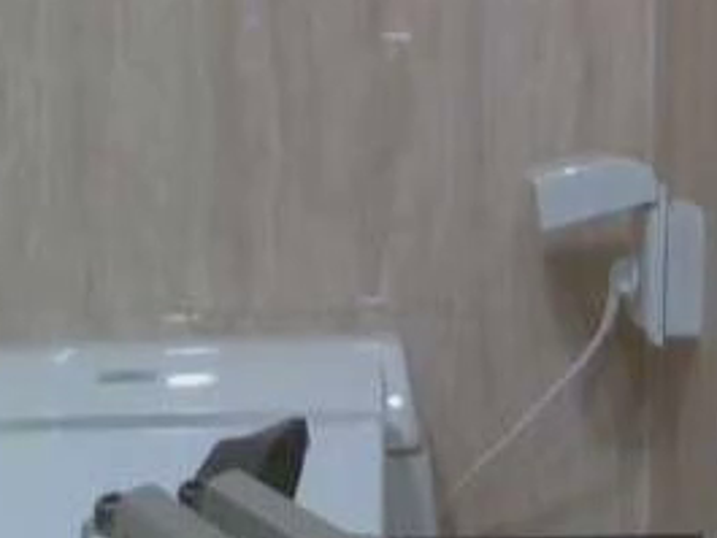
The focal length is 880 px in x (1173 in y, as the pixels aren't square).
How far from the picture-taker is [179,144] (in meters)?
0.847

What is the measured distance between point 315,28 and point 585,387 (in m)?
0.373

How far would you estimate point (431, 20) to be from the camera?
2.723 feet

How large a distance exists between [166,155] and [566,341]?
406 millimetres

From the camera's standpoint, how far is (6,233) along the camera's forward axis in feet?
2.800

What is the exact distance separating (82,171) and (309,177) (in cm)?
20.8

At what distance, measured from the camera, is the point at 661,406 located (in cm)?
84.5

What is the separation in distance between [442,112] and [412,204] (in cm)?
7.3

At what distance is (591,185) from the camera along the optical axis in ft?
2.480

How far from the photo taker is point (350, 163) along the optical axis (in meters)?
0.843

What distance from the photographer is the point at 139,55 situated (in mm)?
842

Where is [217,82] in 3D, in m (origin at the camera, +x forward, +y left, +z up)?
(0.842, 0.129, 0.134)

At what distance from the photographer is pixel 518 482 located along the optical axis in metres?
0.864

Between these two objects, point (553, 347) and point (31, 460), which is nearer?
point (31, 460)

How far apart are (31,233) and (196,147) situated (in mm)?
160

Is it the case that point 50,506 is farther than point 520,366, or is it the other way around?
point 520,366

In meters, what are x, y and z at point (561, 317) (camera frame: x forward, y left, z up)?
(0.848, -0.201, -0.035)

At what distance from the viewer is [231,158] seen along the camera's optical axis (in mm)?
847

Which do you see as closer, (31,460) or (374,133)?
(31,460)

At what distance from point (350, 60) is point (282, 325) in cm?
20.1

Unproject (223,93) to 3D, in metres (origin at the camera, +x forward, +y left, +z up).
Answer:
(0.842, 0.124, 0.127)
